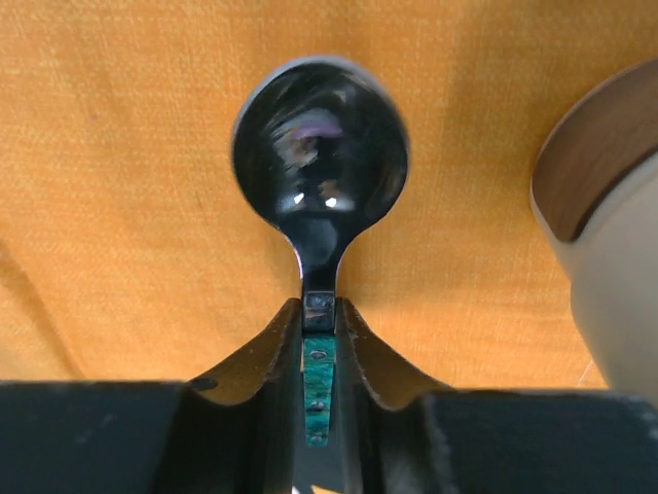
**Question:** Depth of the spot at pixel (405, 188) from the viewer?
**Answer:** 123 millimeters

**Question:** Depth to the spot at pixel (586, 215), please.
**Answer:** 88 millimeters

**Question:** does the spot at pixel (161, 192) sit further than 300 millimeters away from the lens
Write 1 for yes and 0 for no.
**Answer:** 0

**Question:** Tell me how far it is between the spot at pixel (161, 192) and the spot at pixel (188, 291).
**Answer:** 45 millimeters

